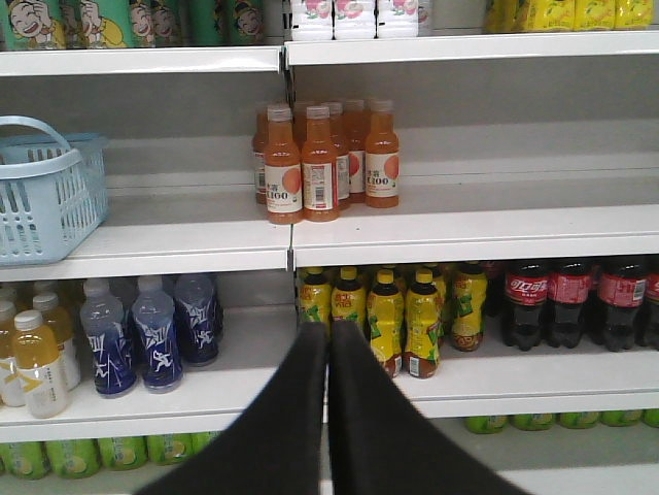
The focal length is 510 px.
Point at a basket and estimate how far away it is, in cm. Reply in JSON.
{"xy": [54, 193], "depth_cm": 72.3}
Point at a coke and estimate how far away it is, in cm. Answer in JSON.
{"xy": [527, 277], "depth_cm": 97.6}
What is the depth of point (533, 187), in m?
1.073
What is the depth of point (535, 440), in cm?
113.8
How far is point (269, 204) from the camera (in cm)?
89.5
